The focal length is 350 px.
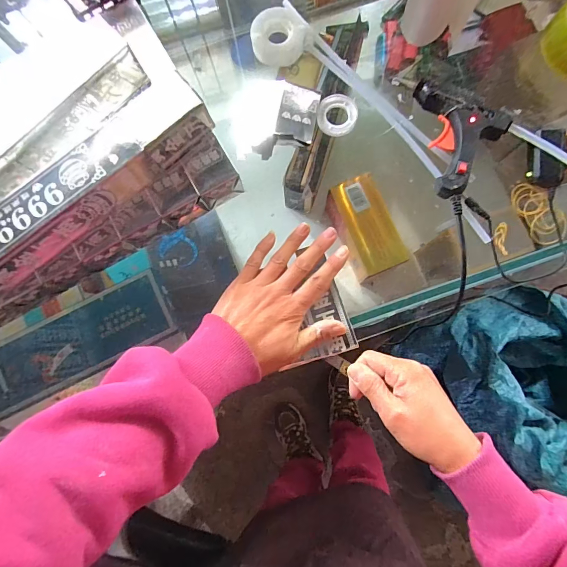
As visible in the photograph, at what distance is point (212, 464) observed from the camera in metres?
1.108

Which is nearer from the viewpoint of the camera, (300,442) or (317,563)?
(317,563)

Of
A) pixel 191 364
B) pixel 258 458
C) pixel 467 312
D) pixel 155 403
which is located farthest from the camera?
pixel 258 458

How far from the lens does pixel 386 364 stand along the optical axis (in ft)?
1.031

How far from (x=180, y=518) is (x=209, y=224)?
968 millimetres

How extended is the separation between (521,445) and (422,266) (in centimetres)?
55.6

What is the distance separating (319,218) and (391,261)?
163 mm

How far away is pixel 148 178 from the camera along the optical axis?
1.070ft

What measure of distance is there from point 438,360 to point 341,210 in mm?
732

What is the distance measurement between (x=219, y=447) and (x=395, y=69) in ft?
3.612

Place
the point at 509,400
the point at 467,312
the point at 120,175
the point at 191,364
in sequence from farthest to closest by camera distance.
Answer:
the point at 467,312 > the point at 509,400 > the point at 120,175 > the point at 191,364

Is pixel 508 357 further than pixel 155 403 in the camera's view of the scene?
Yes

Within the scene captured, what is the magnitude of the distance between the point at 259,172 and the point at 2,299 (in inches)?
15.96

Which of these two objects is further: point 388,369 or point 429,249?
point 429,249

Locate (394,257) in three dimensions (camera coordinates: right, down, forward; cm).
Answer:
(15.7, -3.7, 49.5)

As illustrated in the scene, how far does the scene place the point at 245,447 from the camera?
3.630 feet

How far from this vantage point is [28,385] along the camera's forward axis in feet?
1.470

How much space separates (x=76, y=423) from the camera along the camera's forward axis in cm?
23.5

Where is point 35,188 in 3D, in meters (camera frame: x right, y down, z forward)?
(-0.209, -0.080, 0.294)

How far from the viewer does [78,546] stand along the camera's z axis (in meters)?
0.209

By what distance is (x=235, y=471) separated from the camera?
110.1 centimetres

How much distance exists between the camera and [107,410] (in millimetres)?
241

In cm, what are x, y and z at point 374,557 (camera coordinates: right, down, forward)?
(12.6, 37.8, 48.2)
